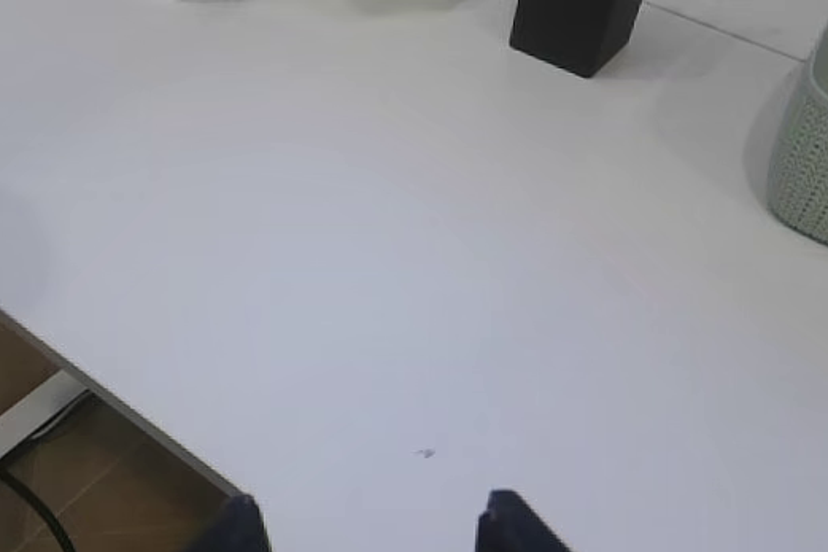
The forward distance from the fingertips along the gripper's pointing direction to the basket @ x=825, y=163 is 0.356 meters.
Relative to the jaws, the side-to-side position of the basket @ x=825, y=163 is 0.274 meters to the right.
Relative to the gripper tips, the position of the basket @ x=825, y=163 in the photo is higher.
